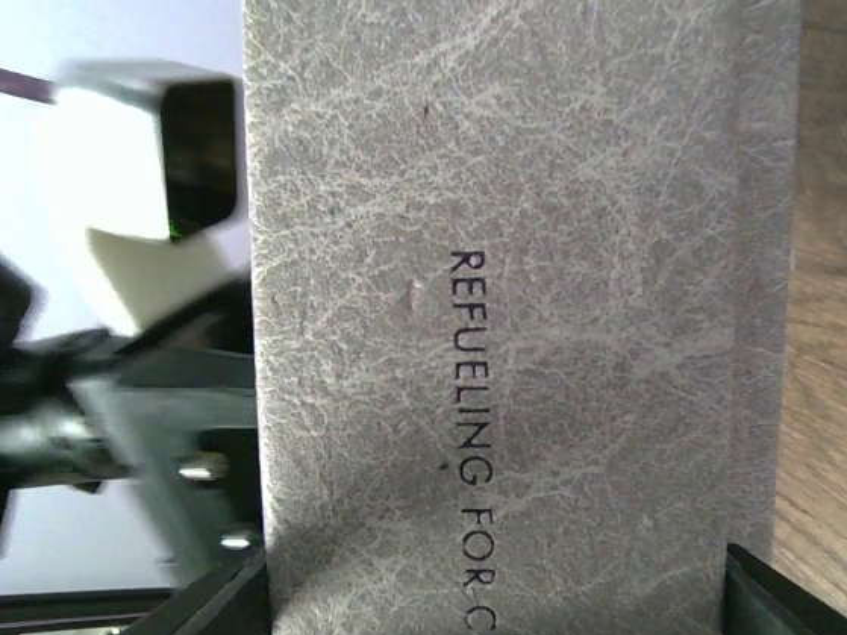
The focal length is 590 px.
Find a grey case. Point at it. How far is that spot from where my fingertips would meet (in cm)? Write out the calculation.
Where the fingertips would meet: at (491, 577), depth ≈ 9.5 cm
Grey case: at (523, 203), depth ≈ 7.6 cm
Forward = object depth − fingertip depth = 7.6 − 9.5 = -1.9 cm
Right of the fingertips ≈ 0.4 cm
Down from the fingertips ≈ -5.5 cm
Straight-line distance = √(forward² + right² + down²) = √((-1.9)² + 0.4² + (-5.5)²) = 5.8 cm
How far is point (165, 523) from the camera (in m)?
0.14
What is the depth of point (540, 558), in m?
0.08
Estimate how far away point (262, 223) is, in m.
0.08
